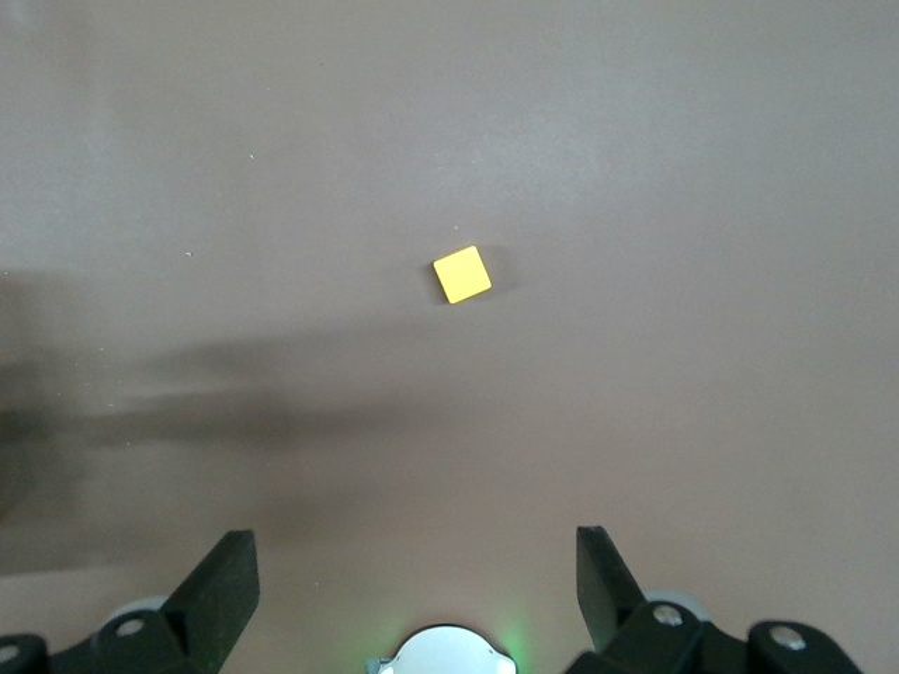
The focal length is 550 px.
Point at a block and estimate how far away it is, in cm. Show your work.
Location: (462, 274)
Opposite edges: (440, 284), (484, 266)
Size in pixels = √((484 - 440)² + (284 - 266)²) = 48 px
True size ≈ 5.3 cm
Distance = focal length · true size / size in pixels = 550 · 5.3 / 48 = 60.7 cm
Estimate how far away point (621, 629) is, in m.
0.11
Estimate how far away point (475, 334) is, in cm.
65.5
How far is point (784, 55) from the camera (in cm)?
58.8
